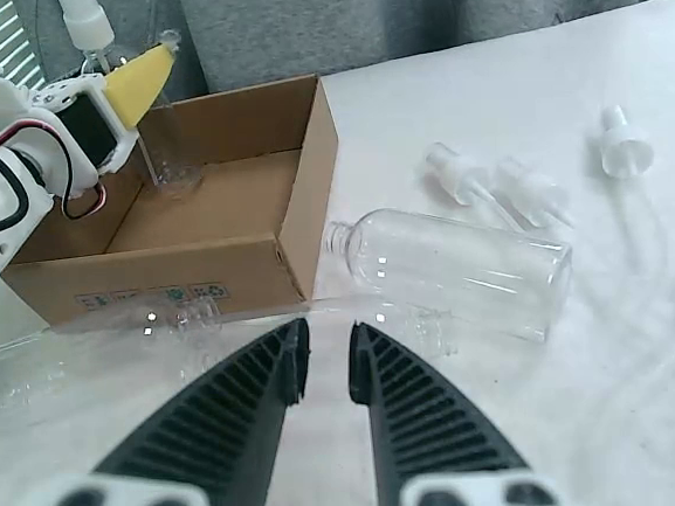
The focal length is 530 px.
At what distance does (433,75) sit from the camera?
44.0 cm

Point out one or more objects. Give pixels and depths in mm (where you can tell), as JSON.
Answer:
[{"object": "box", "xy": [192, 202], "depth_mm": 391}, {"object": "uncapped clear bottle", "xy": [460, 272]}]

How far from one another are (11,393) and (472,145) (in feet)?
1.03

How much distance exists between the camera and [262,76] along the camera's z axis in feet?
1.67

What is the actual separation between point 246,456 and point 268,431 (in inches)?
0.65

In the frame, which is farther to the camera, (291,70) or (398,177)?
(291,70)

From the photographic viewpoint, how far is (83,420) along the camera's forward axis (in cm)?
26.4

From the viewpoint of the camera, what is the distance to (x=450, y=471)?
88mm

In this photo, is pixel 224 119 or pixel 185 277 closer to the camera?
pixel 185 277

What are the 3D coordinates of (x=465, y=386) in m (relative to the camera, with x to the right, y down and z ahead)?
(0.052, 0.054, 0.215)

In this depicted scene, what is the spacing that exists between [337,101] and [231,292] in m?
0.24

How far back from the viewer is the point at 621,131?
298 millimetres

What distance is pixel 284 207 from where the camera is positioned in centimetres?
35.6

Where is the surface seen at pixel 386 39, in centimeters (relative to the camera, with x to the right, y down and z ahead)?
(4.7, -20.3, 49.8)

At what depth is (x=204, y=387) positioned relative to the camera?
0.354 feet

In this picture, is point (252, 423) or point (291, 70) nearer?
point (252, 423)

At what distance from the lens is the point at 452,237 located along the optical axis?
10.58 inches
